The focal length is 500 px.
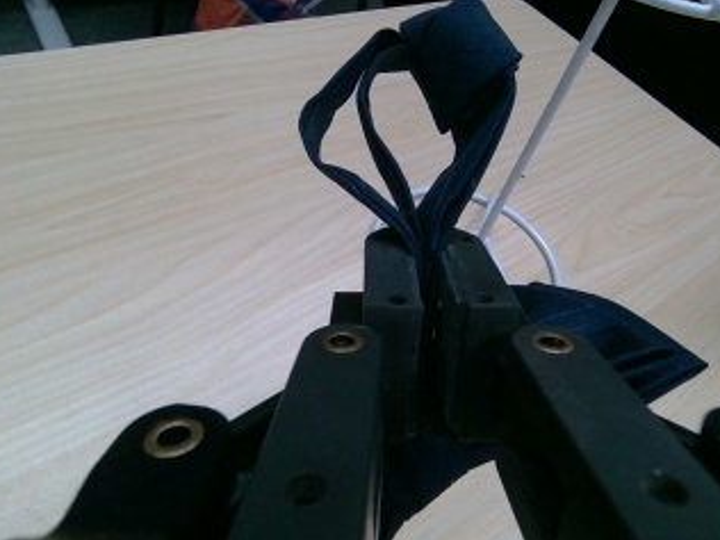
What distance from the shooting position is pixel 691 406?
1.006 feet

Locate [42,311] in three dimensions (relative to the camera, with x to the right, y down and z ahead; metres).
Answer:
(-0.167, 0.022, 0.268)

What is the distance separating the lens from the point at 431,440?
9.8 cm

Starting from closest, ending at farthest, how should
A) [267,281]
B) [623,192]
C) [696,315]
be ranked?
[267,281] → [696,315] → [623,192]

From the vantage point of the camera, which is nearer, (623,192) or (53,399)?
(53,399)

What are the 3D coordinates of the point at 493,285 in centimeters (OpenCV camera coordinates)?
(2.4, 0.3, 8.8)

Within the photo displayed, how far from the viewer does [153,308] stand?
0.920 feet

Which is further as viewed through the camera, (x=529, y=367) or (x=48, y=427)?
(x=48, y=427)

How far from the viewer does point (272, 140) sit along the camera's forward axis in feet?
1.257

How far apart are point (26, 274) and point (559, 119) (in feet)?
1.499

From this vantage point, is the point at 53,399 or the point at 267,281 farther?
the point at 267,281

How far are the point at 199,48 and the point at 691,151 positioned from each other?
1.620 ft

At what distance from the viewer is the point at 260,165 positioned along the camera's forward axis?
0.365 metres

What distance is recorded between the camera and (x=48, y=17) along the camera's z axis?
1458mm

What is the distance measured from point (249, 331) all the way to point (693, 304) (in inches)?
12.86

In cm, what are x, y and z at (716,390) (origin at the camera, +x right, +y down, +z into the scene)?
(24.0, 8.1, 31.8)

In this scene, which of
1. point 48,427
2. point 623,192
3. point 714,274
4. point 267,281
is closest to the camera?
point 48,427

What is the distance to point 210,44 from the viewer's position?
445mm

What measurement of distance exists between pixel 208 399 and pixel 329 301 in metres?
0.090

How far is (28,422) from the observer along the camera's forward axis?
9.21 inches

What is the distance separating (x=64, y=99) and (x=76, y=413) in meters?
0.244

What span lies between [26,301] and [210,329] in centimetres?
9.6

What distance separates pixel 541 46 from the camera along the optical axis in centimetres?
57.2
